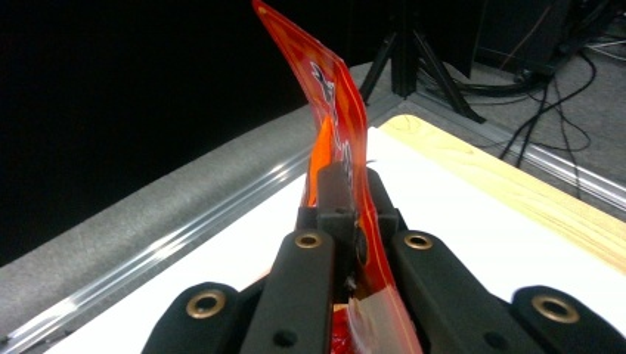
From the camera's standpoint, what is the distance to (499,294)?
25.8cm

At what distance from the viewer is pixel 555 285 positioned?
10.03 inches

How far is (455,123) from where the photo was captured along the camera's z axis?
127.7 centimetres

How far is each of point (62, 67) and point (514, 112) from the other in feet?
4.902

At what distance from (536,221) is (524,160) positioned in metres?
0.938

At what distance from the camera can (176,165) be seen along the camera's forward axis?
1160 millimetres

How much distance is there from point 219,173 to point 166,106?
37.0cm

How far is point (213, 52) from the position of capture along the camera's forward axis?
3.257ft

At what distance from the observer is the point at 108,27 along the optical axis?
2.618 feet

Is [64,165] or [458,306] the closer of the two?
[458,306]

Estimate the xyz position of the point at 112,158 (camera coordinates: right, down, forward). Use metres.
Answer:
(-0.627, -0.057, 1.003)

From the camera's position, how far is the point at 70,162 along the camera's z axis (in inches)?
36.70

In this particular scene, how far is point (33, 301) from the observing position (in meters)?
1.057

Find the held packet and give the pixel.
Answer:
(340, 133)

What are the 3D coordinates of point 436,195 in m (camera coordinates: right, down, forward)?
(0.127, 0.019, 0.329)

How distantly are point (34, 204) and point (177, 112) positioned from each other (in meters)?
0.490

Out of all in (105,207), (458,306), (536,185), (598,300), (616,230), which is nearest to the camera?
(458,306)

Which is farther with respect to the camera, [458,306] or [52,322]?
[52,322]
